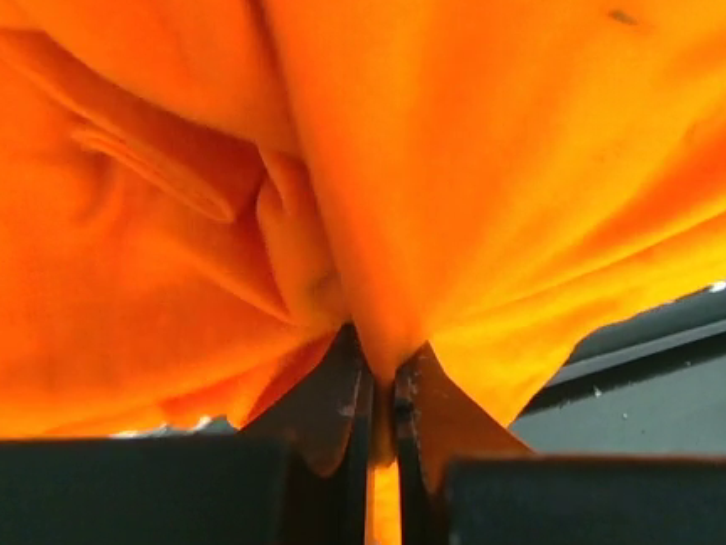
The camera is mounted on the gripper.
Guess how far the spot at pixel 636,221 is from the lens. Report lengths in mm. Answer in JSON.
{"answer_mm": 192}
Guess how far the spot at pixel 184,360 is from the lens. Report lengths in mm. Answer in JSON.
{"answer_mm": 186}
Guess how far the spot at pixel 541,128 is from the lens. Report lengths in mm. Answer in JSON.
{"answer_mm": 173}
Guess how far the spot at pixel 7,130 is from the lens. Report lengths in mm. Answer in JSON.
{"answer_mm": 170}
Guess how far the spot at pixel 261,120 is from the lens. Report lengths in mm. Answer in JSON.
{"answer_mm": 159}
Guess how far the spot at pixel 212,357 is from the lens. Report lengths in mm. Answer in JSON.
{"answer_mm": 184}
